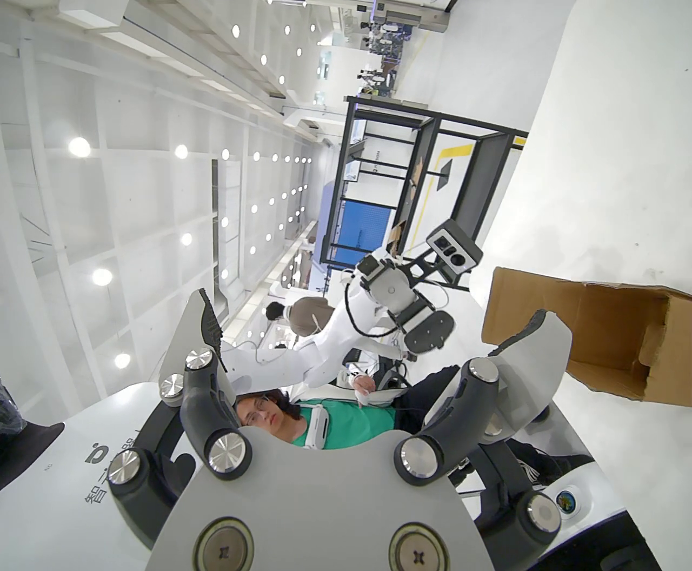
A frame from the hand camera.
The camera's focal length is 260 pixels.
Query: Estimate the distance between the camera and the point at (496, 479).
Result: Approx. 2.9in.
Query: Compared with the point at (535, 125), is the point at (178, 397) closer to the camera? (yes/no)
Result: Yes.
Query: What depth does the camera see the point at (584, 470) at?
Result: Approx. 22.5in.
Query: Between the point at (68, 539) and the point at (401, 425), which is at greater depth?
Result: The point at (401, 425).
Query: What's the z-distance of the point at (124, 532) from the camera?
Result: Approx. 7.7in.
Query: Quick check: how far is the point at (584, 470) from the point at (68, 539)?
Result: Approx. 38.0in.
